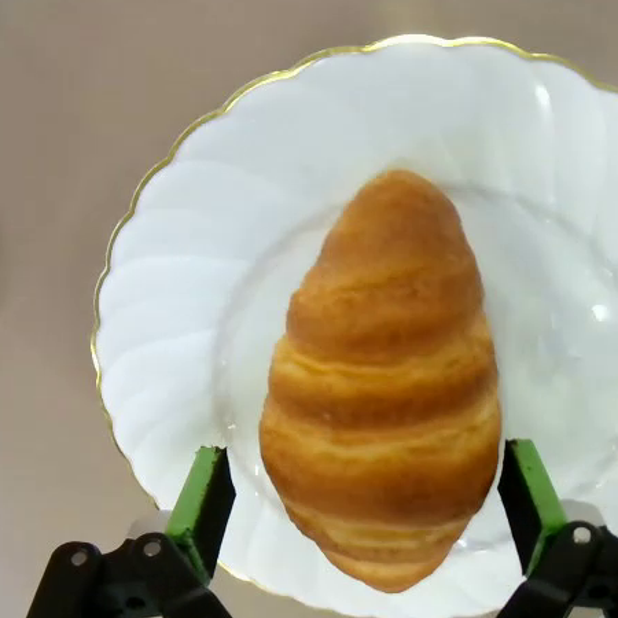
Operator: Can you tell whether the bread near [381, 385] is broader than 8.5 cm?
a. No
b. Yes
Robot: a
Operator: Distance of the white plate near [589, 230] relative to the bread near [381, 385]?
a. 7.1 cm
b. 4.6 cm
Robot: a
